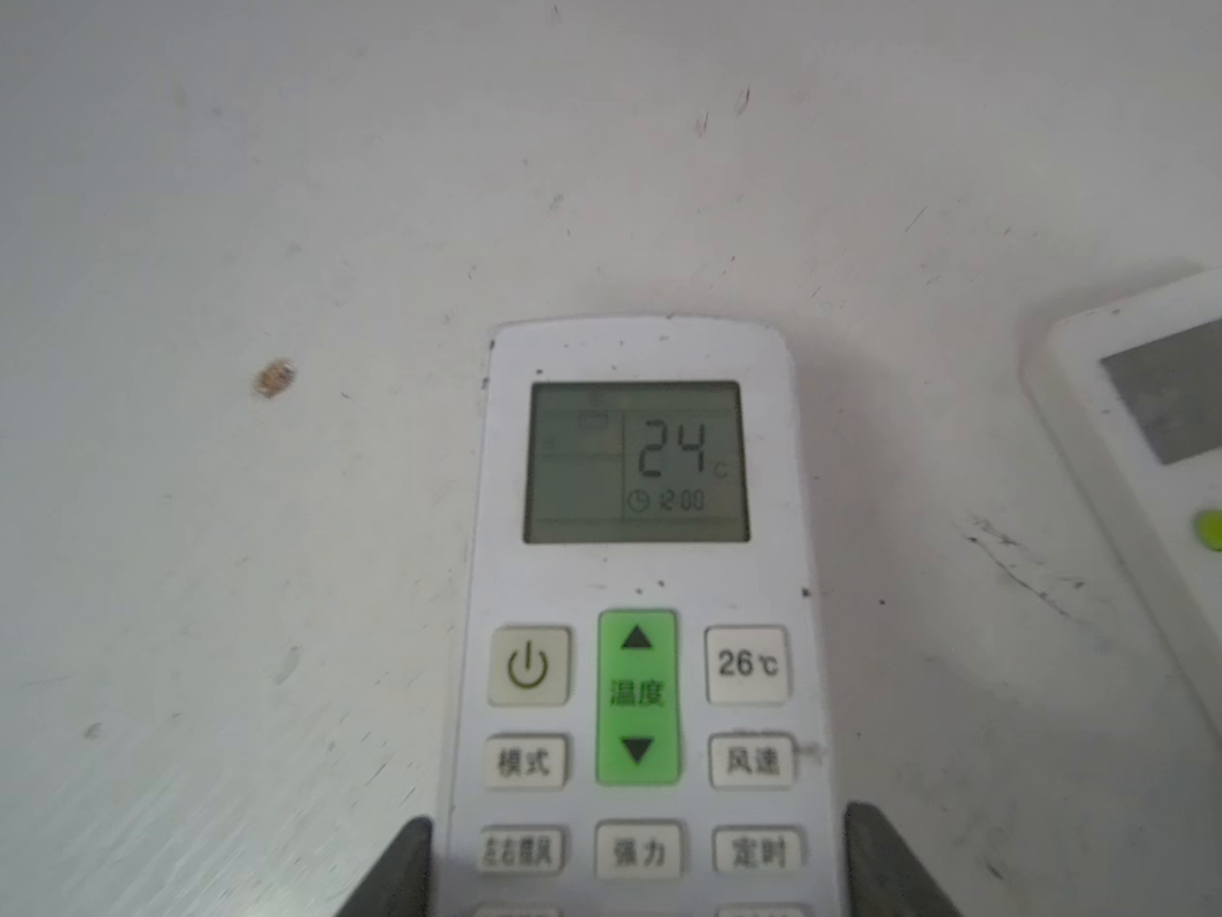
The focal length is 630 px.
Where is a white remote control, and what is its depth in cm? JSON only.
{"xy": [642, 905], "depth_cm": 8.7}
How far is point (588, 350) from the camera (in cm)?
12.1
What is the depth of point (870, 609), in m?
0.146
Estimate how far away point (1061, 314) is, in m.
0.169
